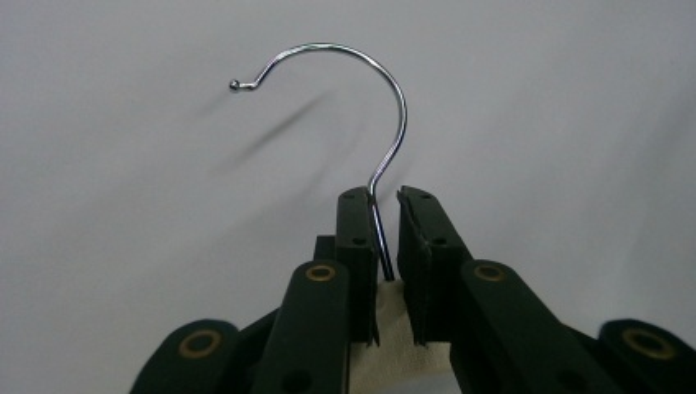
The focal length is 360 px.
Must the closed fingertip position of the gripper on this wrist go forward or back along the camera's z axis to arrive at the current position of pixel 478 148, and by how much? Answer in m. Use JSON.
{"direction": "forward", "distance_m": 0.029}

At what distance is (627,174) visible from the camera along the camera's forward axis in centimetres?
15.1

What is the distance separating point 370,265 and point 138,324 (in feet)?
0.224

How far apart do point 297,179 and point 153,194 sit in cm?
4.6

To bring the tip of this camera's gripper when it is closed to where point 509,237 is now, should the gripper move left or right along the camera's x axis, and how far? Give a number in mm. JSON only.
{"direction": "right", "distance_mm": 49}

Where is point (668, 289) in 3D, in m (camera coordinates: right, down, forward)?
(0.119, 0.034, 0.131)

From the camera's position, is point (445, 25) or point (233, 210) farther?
point (445, 25)

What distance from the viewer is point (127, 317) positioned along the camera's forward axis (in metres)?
0.097

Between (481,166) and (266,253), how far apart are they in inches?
3.45

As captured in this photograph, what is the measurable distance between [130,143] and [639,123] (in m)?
0.215

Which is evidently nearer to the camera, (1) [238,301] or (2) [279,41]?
(1) [238,301]

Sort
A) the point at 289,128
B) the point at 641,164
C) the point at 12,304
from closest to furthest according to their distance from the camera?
the point at 12,304 < the point at 289,128 < the point at 641,164

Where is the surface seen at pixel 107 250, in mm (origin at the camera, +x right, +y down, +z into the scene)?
(-70, 15, 103)

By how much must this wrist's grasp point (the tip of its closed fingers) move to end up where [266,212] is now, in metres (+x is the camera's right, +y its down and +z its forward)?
(-0.036, -0.002, 0.003)

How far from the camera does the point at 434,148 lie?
139mm

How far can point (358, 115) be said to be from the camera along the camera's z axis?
139 mm

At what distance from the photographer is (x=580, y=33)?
18.6 centimetres

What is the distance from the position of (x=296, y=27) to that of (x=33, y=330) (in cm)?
13.7

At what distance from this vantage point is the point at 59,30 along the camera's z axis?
5.13 inches

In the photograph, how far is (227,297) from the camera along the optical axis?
103 mm

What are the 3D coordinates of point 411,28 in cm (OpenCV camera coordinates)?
(2.9, -7.8, 16.5)

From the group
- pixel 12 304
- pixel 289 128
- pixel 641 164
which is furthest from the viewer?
pixel 641 164

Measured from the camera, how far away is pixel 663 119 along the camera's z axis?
0.170m

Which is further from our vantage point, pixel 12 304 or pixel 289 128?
pixel 289 128

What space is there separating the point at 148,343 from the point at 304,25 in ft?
0.435

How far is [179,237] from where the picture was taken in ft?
0.355

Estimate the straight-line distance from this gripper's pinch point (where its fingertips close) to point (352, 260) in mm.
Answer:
40
